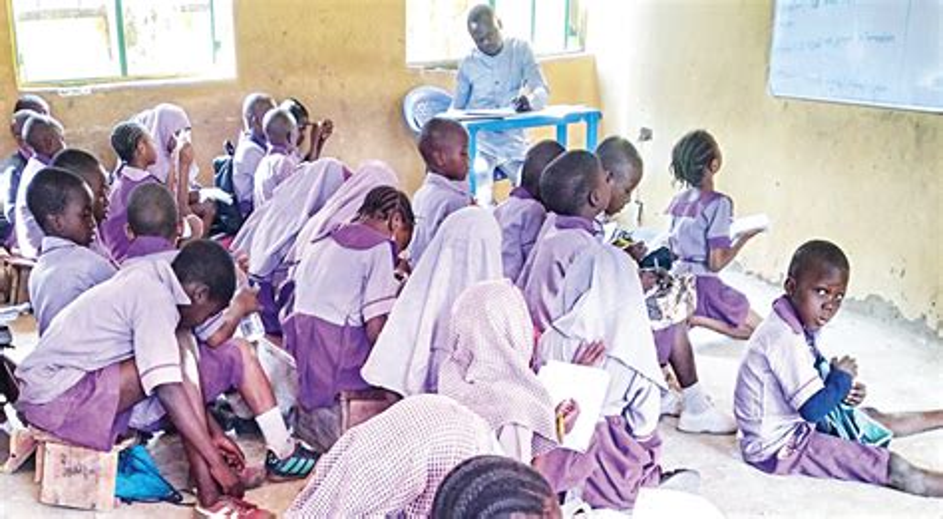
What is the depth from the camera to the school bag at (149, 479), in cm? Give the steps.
Edges: (114, 495), (182, 495)
Real size across the line of sight ≈ 19.3 cm
Size in pixels = 182 - 114 = 68 px
Focal length ≈ 970 px
Depth = focal length · real size / size in pixels = 970 · 19.3 / 68 = 275.3 cm
